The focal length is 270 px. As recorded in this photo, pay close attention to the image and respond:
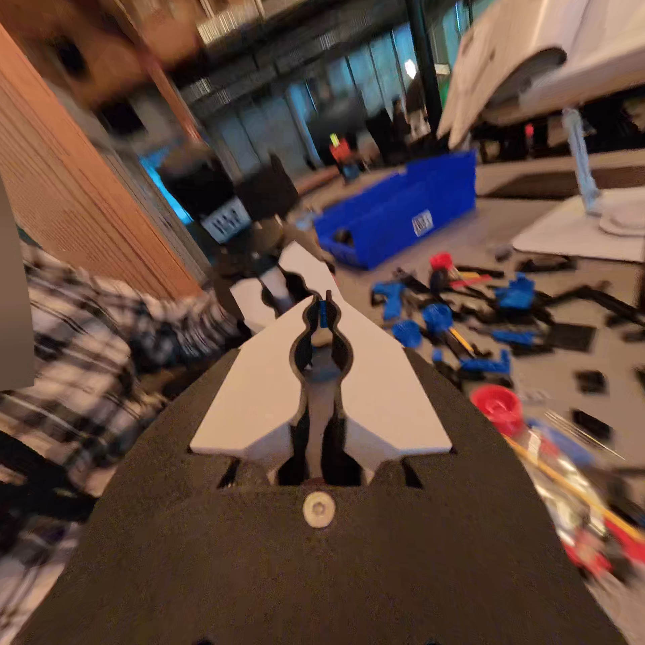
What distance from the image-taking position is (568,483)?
6.28 inches

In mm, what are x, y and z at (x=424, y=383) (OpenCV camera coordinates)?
(30, 18, 81)

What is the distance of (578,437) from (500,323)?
0.406 feet

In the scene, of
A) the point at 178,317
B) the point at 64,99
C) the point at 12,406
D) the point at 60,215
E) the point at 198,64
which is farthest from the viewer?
the point at 198,64

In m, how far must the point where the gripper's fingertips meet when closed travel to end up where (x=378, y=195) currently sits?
0.61

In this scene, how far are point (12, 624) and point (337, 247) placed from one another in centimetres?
55.9

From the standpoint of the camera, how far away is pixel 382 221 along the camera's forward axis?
0.48 m

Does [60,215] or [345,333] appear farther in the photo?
[60,215]

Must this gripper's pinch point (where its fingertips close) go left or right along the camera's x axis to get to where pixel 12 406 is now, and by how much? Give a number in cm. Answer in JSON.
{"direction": "left", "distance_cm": 23.2}

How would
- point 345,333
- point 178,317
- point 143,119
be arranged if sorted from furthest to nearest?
point 143,119 → point 178,317 → point 345,333

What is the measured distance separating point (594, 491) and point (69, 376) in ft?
1.31

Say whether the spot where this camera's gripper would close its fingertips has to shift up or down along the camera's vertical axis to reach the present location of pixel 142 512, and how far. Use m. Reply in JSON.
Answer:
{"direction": "down", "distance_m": 0.051}

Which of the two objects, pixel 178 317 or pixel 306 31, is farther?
pixel 306 31

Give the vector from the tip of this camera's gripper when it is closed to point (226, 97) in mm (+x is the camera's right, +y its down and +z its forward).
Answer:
(-1685, -3929, 4600)

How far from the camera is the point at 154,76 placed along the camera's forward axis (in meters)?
3.92

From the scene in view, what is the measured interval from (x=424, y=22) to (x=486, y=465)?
1.28 metres

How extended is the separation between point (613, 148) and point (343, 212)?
2.16 m

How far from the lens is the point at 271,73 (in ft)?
15.19

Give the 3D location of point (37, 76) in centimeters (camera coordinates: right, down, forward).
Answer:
(-59.7, -51.4, 56.6)

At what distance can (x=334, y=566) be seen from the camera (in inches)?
1.69

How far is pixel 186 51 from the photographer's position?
12.712 feet

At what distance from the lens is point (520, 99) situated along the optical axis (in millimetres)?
297

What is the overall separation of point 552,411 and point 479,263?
246 millimetres

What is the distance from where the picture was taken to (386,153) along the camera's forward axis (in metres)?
2.67

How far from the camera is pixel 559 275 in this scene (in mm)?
302

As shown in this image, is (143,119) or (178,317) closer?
(178,317)

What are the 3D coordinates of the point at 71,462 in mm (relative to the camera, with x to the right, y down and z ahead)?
(-197, 110, 212)
